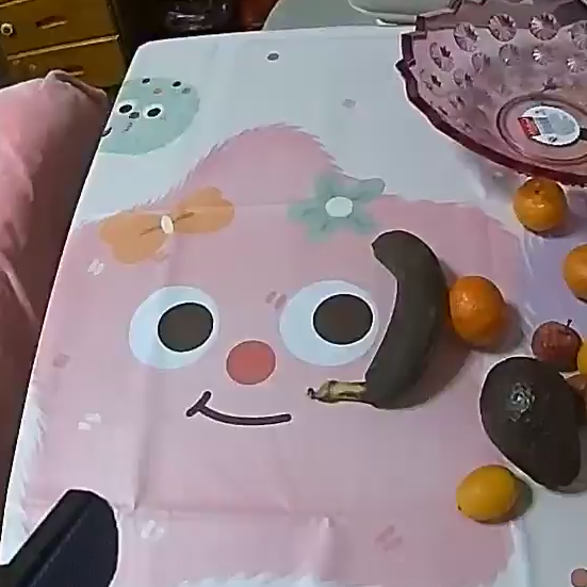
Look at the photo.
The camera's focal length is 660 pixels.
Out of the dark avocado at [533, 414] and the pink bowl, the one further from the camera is the pink bowl.
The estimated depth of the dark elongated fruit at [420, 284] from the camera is 41.9 cm.
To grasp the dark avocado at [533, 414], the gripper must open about 5.9 cm.
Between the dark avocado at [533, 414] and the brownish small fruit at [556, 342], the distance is 7.0 cm.
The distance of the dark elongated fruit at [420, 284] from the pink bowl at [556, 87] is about 30.1 cm.
